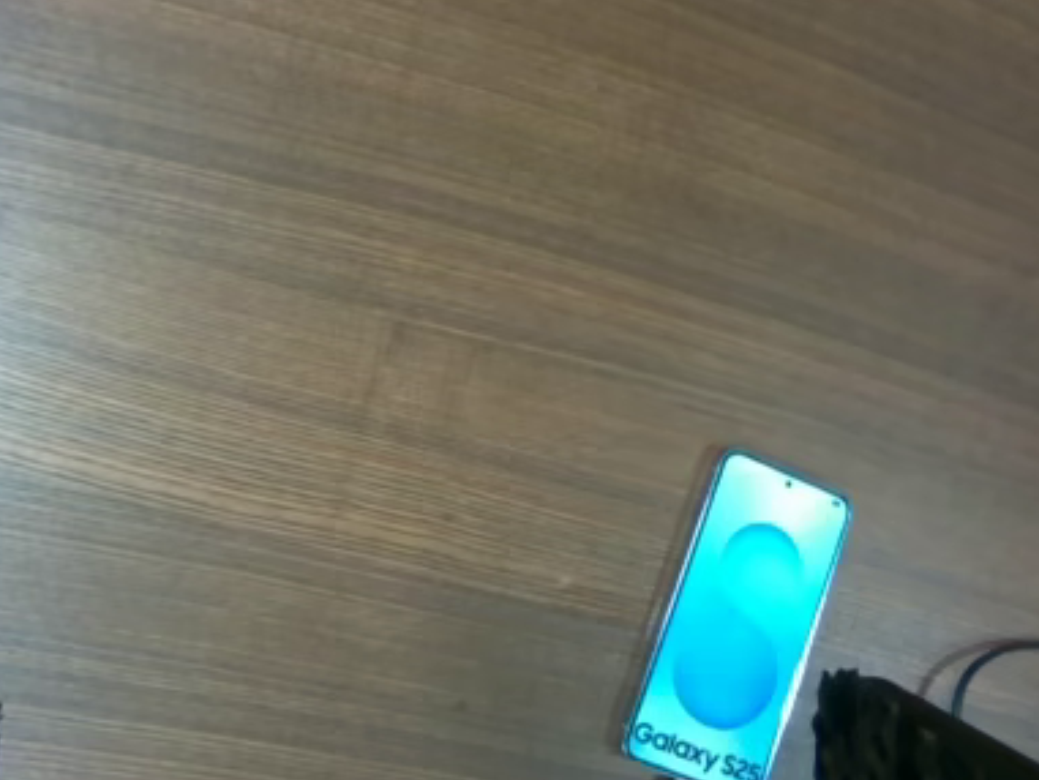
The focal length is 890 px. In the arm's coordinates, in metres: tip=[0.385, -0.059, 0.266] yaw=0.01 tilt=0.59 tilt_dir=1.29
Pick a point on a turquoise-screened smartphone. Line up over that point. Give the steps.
Turquoise-screened smartphone: at (770, 522)
Spot straight below the gripper: (293, 553)
Gap right in the image ~ 0.217 m
Gap up in the image ~ 0.013 m
Image right, in the arm's axes = (cos(yaw), sin(yaw)) = (cos(0.01), sin(0.01)) = (1.000, 0.010)
Image up, in the arm's axes = (-sin(yaw), cos(yaw)) = (-0.010, 1.000)
Move = gap right * image right + gap up * image up = 0.217 * (1.000, 0.010) + 0.013 * (-0.010, 1.000) = (0.217, 0.015) m
New position = tip + move = (0.385, -0.059) + (0.217, 0.015) = (0.602, -0.044) m
Length of the move = sqrt(0.217**2 + 0.015**2) = 0.218 m
Already lined up (within 0.02 m)? 0.218 >= 0.02, so no
